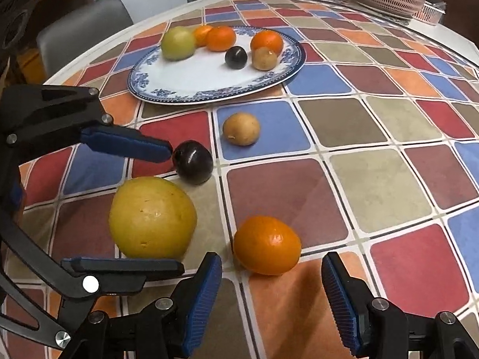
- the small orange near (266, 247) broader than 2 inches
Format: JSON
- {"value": false}
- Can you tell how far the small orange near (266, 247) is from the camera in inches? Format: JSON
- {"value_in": 4}
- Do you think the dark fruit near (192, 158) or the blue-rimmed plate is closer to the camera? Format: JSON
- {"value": "dark fruit"}
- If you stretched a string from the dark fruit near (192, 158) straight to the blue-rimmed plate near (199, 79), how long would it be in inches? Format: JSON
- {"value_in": 5}
